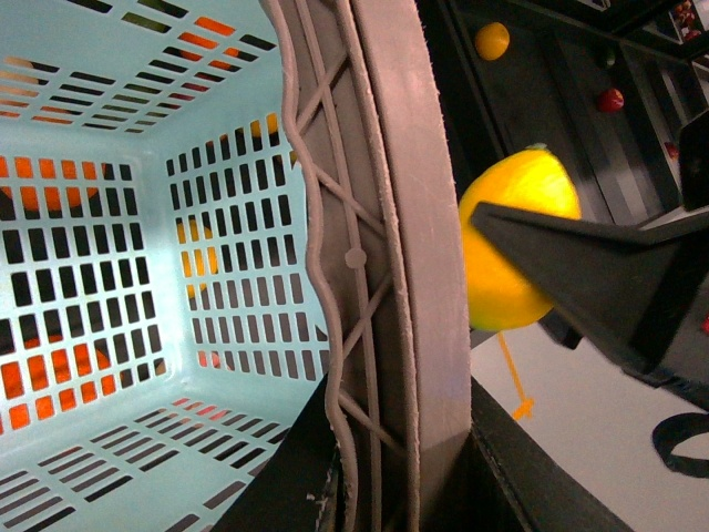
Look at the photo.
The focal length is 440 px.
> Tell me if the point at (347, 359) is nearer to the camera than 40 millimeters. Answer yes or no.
No.
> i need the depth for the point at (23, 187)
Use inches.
Around 10.8 inches.
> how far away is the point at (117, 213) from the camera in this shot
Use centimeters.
Roughly 31.2 centimeters from the viewpoint.
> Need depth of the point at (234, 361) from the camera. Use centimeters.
Looks like 31.9 centimeters.
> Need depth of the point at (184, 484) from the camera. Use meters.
0.231 meters or so.
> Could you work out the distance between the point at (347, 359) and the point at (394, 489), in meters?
Straight line: 0.022 meters.
